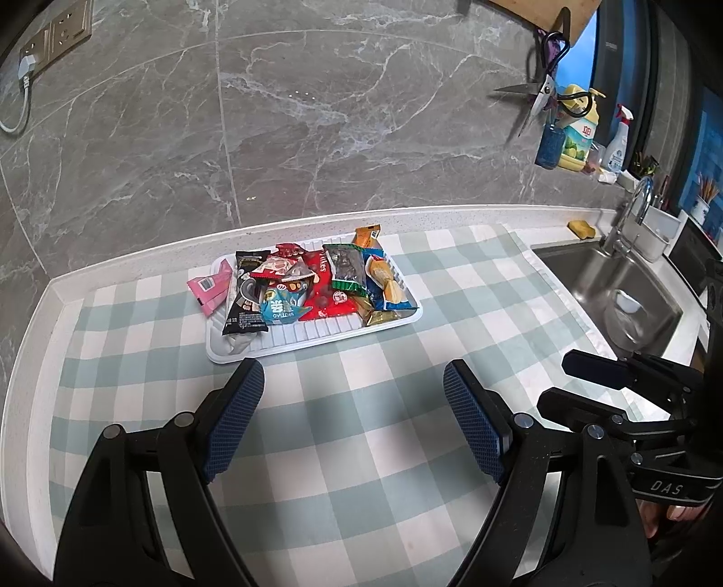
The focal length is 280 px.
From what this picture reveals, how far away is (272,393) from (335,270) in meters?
0.169

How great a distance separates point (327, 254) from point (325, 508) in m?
0.302

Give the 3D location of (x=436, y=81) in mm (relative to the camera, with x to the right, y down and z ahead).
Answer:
(127, -318, 325)

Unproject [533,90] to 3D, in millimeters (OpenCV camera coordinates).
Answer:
(325, -361, 328)

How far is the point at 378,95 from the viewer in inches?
12.88

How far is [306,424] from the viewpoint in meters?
0.272

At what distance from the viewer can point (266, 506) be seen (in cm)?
20.4

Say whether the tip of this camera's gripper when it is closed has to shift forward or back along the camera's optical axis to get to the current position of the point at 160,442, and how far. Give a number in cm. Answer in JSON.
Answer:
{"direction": "back", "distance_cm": 7.2}

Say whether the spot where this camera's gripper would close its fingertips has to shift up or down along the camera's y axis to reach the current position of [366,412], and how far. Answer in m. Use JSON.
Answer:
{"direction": "down", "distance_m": 0.097}

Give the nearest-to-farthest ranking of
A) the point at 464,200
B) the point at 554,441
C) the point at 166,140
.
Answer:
the point at 554,441, the point at 166,140, the point at 464,200

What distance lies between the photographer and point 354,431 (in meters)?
0.269

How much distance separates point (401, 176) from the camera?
1.435ft

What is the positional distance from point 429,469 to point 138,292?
0.498 meters

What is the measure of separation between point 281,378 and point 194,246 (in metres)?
0.260

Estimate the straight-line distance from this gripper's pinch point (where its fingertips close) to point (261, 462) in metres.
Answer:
0.198

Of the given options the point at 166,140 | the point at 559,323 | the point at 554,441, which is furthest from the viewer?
the point at 559,323

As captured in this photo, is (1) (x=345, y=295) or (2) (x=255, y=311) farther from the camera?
(1) (x=345, y=295)

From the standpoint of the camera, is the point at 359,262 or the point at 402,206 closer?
the point at 359,262

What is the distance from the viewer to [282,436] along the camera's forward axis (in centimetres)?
26.0

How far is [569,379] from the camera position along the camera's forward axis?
0.303m

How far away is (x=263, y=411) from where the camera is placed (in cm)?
27.8

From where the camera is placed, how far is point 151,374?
28.8cm

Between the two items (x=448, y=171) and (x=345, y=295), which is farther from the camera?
(x=448, y=171)

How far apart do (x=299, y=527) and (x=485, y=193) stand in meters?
0.624

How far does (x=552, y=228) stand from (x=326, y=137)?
66.6 cm

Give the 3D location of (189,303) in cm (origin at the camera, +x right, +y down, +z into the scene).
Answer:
(-25.0, 1.8, 37.8)

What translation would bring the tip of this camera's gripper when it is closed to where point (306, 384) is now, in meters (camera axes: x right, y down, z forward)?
(-0.053, 0.072, 0.175)
